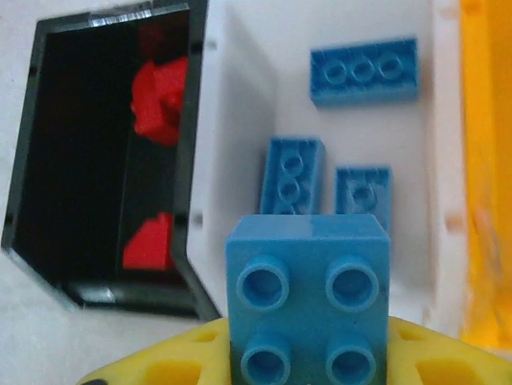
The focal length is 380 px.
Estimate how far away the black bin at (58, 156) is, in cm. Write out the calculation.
True size ~ 17.8 cm
Edges: (101, 11), (111, 308)
Size in the image = sqrt((111 - 101)**2 + (308 - 11)**2) = 297 px
Distance = focal length * true size / size in the image = 380 * 17.8 / 297 = 22.8 cm
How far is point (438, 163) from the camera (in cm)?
14.9
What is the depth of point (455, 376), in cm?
6.7
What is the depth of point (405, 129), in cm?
23.3
